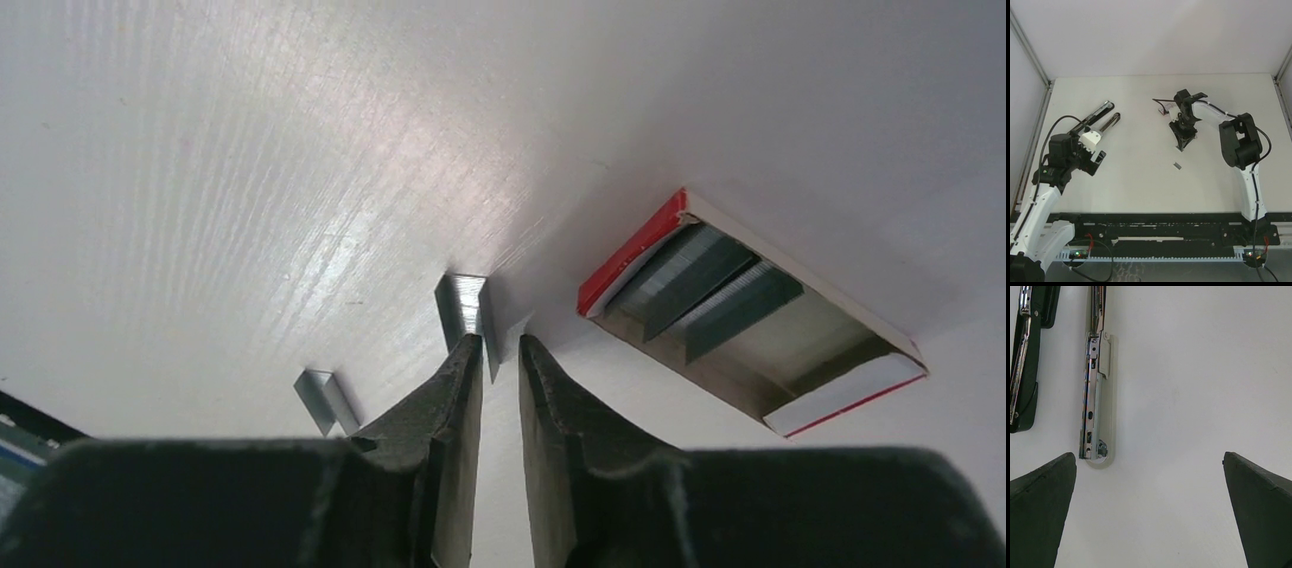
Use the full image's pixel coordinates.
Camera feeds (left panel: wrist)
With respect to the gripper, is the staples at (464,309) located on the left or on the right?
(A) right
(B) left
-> B
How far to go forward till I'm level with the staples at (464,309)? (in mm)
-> 6 millimeters
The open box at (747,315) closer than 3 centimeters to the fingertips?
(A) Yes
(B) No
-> B
